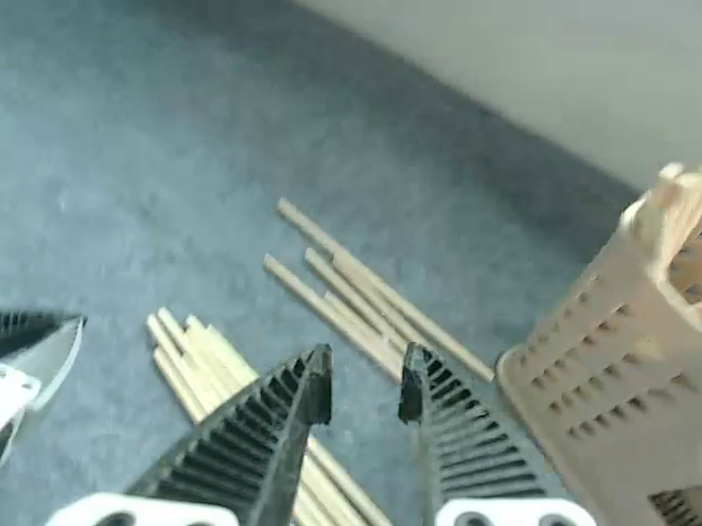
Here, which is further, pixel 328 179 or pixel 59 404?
pixel 328 179

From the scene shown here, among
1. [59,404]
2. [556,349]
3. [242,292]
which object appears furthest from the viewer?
[242,292]

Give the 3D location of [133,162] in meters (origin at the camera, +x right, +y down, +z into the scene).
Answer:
(-0.179, -0.078, 0.386)

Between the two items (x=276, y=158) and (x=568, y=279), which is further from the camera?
(x=276, y=158)

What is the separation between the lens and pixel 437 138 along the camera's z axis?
43.8cm

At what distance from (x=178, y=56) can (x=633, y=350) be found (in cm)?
45.5

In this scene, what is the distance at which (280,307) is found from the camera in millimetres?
325

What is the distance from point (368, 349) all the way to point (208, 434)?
22.1 cm

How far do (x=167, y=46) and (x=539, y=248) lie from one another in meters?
0.391

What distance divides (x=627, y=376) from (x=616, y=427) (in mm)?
34

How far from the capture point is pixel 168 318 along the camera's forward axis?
31.1cm

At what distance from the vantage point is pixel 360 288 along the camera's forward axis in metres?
0.334

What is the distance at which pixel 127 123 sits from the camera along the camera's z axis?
16.18 inches

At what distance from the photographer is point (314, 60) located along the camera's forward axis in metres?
0.489

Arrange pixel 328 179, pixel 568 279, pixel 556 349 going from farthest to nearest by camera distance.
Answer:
1. pixel 328 179
2. pixel 568 279
3. pixel 556 349

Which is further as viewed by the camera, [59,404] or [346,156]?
[346,156]

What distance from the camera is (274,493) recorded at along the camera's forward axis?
3.32 inches

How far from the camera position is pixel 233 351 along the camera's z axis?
303 mm

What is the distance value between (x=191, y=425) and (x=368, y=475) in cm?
10.2

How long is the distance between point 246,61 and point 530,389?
1.275 ft

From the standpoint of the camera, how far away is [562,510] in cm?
7.2

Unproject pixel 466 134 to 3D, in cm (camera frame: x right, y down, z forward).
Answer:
(9.3, -11.7, 44.6)

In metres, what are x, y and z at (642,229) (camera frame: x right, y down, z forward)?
(0.098, -0.012, 0.175)
